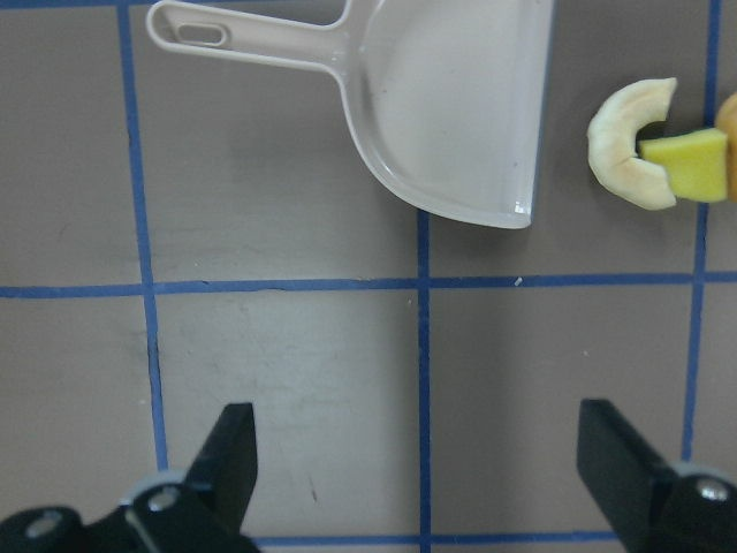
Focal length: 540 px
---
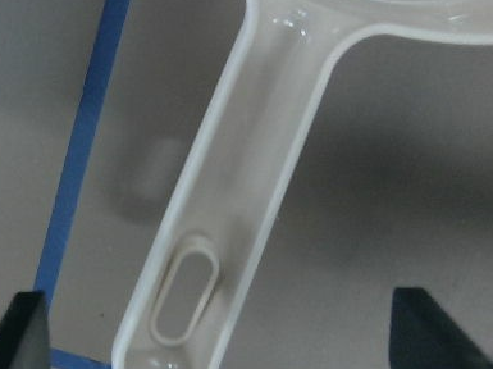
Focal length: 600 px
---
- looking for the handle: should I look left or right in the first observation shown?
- Left.
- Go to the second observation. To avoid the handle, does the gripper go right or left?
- Right.
